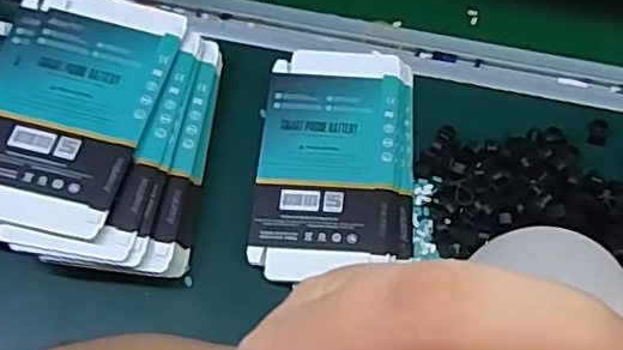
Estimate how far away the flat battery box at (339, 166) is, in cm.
45.2
